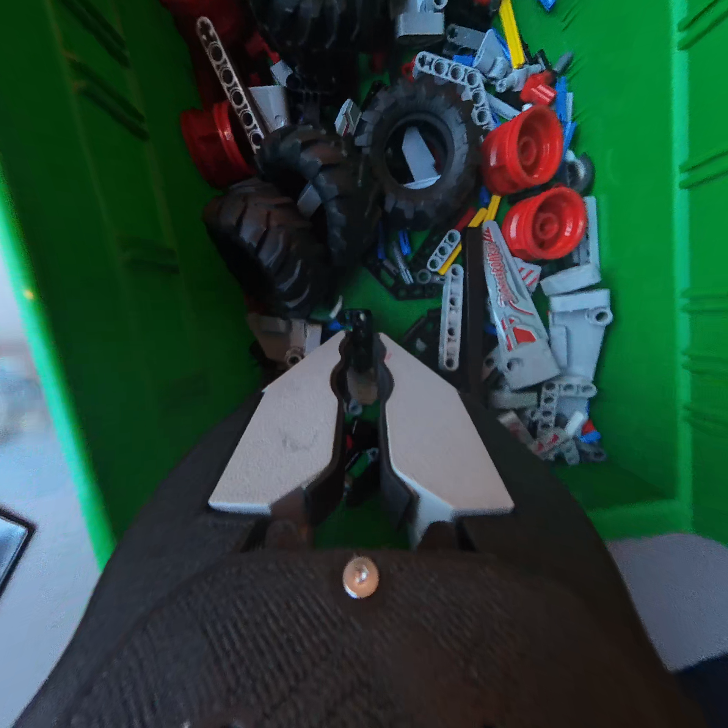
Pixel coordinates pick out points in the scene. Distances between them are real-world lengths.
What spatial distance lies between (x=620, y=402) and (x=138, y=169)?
0.23m

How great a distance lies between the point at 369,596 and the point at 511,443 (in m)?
0.05

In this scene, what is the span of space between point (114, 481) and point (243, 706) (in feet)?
0.22

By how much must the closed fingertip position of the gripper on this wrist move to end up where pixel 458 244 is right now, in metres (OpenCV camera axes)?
(0.049, -0.047, 0.006)

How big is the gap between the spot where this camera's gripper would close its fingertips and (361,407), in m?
0.04

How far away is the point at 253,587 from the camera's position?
0.05 meters

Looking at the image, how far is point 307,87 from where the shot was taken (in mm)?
138

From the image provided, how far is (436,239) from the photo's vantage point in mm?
157

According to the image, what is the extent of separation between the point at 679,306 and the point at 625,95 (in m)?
0.09

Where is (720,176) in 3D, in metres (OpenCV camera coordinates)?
(0.121, -0.064, 0.104)

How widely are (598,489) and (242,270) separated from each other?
0.646 ft

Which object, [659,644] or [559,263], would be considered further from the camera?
[659,644]

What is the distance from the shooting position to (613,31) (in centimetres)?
12.8

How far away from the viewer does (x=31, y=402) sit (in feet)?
0.57

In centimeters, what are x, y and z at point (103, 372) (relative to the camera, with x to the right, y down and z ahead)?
(-6.9, 0.2, 8.1)

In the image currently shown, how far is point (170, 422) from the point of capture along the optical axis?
0.331 feet

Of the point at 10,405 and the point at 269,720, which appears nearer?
the point at 269,720

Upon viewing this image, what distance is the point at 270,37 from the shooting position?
0.13 m

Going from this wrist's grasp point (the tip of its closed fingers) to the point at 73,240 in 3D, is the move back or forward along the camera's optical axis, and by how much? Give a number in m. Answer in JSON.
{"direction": "back", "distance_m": 0.074}

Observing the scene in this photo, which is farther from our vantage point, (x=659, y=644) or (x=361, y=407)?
(x=659, y=644)

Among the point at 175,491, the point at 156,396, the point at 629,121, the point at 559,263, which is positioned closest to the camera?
the point at 175,491

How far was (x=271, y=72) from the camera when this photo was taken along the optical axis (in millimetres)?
145

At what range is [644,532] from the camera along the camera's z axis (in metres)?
0.14

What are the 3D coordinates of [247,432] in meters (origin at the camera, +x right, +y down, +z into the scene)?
(-0.031, 0.018, 0.082)

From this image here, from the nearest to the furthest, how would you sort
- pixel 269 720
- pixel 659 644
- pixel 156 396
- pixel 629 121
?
1. pixel 269 720
2. pixel 156 396
3. pixel 629 121
4. pixel 659 644

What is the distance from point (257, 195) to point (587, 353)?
0.17 meters

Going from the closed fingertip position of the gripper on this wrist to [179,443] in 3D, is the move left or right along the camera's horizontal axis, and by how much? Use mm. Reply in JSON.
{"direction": "left", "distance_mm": 62}
